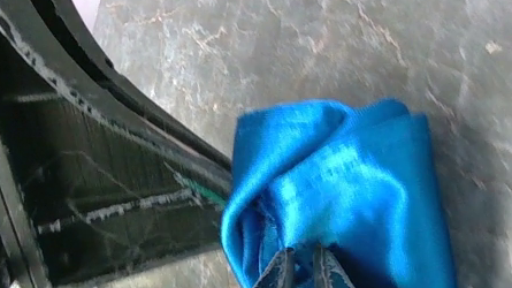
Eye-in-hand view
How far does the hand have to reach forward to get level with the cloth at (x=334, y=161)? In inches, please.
0.4

